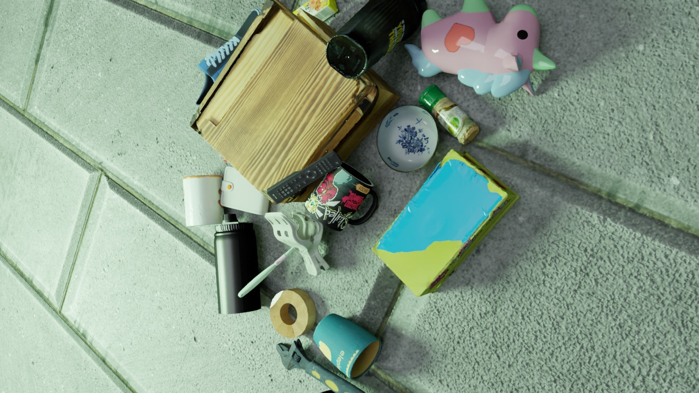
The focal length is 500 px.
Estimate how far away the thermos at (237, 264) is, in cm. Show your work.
Edges: (233, 213), (240, 313)
Real span across the line of sight ≈ 20.4 cm
Apparent span = √((240 - 233)² + (313 - 213)²) = 100 px
Distance from the camera = focal length · real span / apparent span = 500 · 20.4 / 100 = 102.0 cm
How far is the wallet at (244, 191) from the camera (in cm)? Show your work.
Edges: (220, 190), (270, 201)
Real span across the line of sight ≈ 10.6 cm
Apparent span = √((270 - 220)² + (201 - 190)²) = 51 px
Distance from the camera = focal length · real span / apparent span = 500 · 10.6 / 51 = 103.9 cm
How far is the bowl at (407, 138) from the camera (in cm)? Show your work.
Edges: (407, 105), (407, 172)
Real span across the line of sight ≈ 11.5 cm
Apparent span = 172 - 105 = 67 px
Distance from the camera = focal length · real span / apparent span = 500 · 11.5 / 67 = 85.8 cm
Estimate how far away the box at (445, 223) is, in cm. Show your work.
Edges: (487, 169), (396, 275)
Real span across the line of sight ≈ 22.7 cm
Apparent span = √((487 - 396)² + (275 - 169)²) = 140 px
Distance from the camera = focal length · real span / apparent span = 500 · 22.7 / 140 = 81.1 cm
